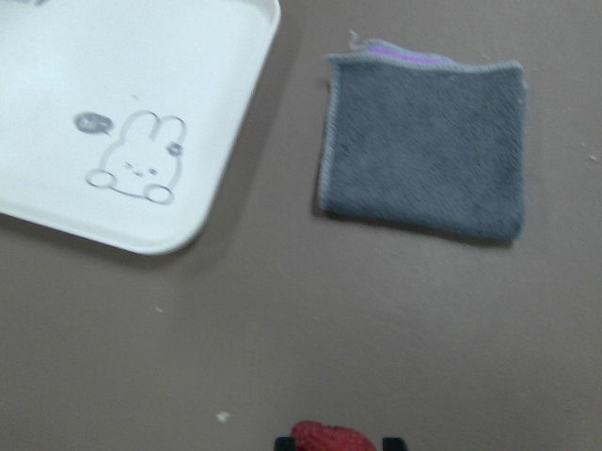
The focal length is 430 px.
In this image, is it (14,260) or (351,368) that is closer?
(351,368)

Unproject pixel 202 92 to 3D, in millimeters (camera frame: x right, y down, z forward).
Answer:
(-71, -93, 308)

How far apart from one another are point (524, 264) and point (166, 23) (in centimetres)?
30.5

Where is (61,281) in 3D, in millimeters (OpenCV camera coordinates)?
(-146, 35, 264)

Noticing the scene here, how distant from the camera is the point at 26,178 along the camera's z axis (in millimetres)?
289

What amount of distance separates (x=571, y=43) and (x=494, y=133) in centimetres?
10.9

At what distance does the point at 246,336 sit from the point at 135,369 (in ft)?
0.211

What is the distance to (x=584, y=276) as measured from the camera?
0.251 m

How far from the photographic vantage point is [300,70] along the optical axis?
313 mm

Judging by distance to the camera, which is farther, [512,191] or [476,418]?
[512,191]

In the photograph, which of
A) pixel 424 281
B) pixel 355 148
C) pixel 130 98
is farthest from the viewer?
pixel 130 98

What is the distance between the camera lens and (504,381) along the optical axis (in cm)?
23.3

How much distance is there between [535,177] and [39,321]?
31.5 cm

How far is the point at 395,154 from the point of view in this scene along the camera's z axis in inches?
10.79

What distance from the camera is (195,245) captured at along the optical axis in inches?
10.57

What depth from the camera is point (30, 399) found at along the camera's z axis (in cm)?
24.0

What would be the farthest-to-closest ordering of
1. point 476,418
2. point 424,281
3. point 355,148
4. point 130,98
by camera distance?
point 130,98
point 355,148
point 424,281
point 476,418

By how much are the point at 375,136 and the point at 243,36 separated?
13.3 centimetres

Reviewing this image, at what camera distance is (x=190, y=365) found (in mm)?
243

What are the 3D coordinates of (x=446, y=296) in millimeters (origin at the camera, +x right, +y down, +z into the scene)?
(83, 42, 251)

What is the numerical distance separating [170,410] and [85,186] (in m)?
0.153

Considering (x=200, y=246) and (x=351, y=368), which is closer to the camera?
(x=351, y=368)

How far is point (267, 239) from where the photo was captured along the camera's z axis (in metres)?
0.268
